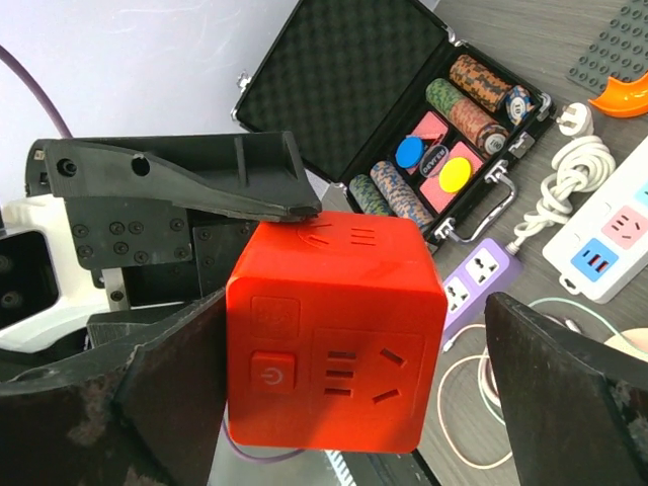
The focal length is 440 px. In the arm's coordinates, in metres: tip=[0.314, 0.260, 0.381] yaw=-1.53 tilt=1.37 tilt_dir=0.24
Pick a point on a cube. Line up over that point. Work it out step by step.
Cube: at (332, 335)
Going straight down, the gripper lands at: (365, 293)
Gap right in the picture ≈ 0.011 m, ignoring height (the point only appears left of the landing spot because of the viewpoint)
Gap up in the picture ≈ -0.019 m
Picture right, in the arm's axes = (cos(yaw), sin(yaw)) = (cos(-1.53), sin(-1.53)) = (0.041, -0.999)
Picture up, in the arm's axes = (-sin(yaw), cos(yaw)) = (0.999, 0.041)
Move = gap right × picture right + gap up × picture up = 0.011 × (0.041, -0.999) + (-0.019) × (0.999, 0.041) = (-0.019, -0.012) m
Target = tip + move = (0.314, 0.260) + (-0.019, -0.012) = (0.295, 0.248) m
Length of the move = √((-0.019)² + (-0.012)²) = 0.022 m
Already lined up (within 0.02 m)? 0.022 ≥ 0.02, so no
